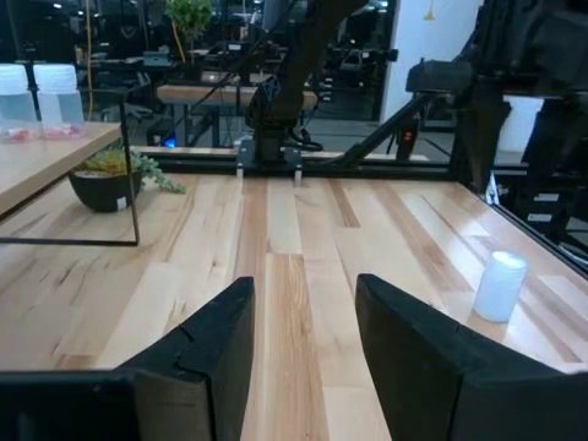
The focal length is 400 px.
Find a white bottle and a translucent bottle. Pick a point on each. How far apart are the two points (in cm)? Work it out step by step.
White bottle: pixel (4, 77), depth ≈ 34.5 cm
Translucent bottle: pixel (61, 116), depth ≈ 37.5 cm
Gap in the image plane ≈ 4.5 cm
Depth gap = 37.5 - 34.5 = 3.0 cm
Distance = sqrt(gap in the image plane^2 + depth gap^2) = sqrt(4.5^2 + 3.0^2) = 5.4 cm
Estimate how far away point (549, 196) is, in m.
0.774
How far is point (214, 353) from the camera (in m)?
0.064
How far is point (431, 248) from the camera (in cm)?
51.1
